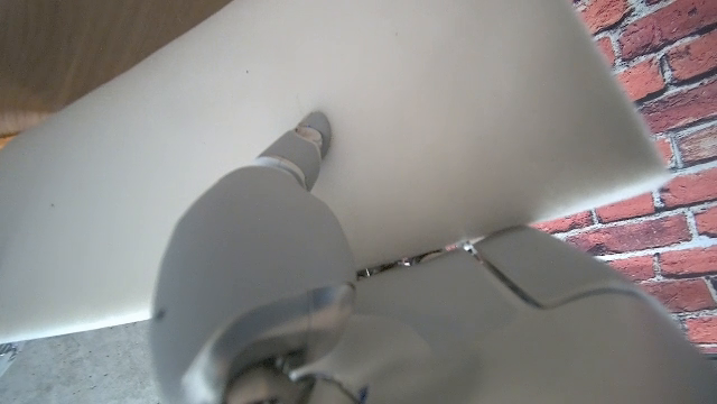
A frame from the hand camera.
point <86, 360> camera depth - 70.5cm
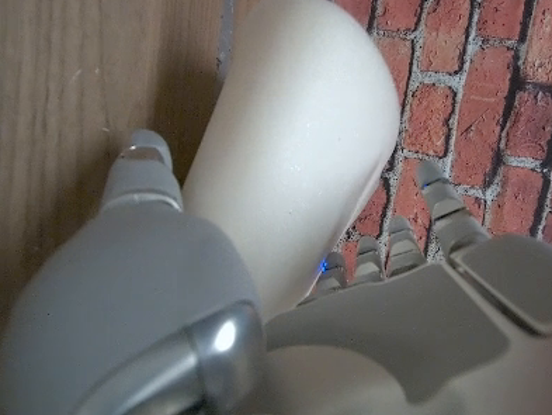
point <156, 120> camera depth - 17.1cm
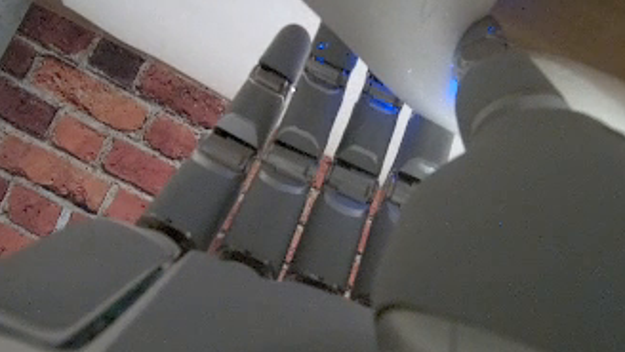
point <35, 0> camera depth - 75.8cm
